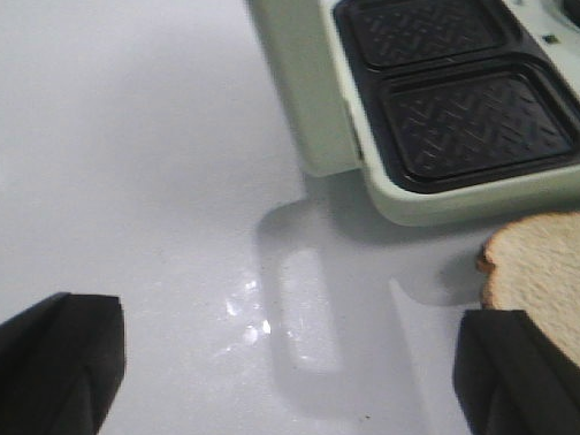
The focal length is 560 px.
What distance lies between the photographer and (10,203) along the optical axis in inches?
18.70

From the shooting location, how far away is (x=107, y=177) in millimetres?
479

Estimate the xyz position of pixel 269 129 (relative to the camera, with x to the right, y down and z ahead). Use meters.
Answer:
(-0.018, -0.077, 0.491)

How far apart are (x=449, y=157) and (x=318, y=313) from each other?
5.19 inches

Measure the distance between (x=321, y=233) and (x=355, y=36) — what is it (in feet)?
0.588

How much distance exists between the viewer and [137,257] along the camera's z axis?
0.417 metres

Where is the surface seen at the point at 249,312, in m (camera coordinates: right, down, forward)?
(-0.027, 0.062, 0.372)

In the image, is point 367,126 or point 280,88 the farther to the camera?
point 367,126

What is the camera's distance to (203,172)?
468 mm

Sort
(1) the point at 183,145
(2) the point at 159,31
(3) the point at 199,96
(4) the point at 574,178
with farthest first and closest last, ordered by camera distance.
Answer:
(2) the point at 159,31 → (3) the point at 199,96 → (1) the point at 183,145 → (4) the point at 574,178

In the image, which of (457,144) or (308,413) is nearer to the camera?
(308,413)

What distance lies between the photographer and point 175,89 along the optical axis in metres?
0.553

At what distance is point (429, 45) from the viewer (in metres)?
0.447

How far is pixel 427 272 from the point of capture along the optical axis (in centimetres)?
37.1

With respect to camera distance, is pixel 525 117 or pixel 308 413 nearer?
pixel 308 413

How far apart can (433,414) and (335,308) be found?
8.7 cm

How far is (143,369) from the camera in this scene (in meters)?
0.356

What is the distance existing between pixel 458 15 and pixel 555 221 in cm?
21.8

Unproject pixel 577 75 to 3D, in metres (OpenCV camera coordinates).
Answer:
(0.200, -0.099, 0.392)

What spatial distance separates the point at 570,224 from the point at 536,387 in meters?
0.285

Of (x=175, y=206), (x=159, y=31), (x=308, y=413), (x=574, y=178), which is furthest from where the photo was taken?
(x=159, y=31)

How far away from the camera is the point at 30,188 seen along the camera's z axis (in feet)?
1.587

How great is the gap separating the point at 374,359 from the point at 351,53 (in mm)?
248
